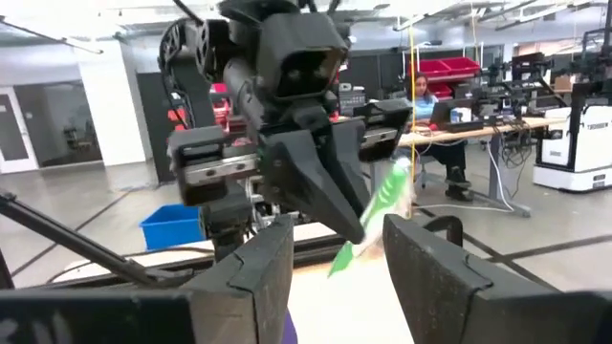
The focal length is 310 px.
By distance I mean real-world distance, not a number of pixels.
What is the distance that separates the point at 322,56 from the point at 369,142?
0.283ft

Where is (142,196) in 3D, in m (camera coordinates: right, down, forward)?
(-2.212, 0.313, 4.096)

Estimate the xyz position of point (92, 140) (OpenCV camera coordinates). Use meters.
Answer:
(-3.532, -0.525, 5.008)

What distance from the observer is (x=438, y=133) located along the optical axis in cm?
232.4

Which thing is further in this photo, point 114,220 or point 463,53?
point 463,53

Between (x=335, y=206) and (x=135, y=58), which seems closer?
(x=335, y=206)

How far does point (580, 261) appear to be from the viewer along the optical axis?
1844 millimetres

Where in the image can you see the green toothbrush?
[380,207]

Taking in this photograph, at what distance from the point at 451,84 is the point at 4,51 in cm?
660.2

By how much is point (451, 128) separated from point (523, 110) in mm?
643

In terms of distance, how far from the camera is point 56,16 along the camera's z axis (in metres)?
4.16

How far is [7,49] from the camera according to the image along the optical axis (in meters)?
4.46

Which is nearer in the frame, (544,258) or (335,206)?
(335,206)

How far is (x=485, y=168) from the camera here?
3439 millimetres

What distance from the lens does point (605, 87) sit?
2651 millimetres

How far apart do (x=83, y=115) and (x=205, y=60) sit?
586.4 centimetres

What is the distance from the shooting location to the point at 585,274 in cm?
172.3

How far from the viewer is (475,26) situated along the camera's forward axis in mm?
4812
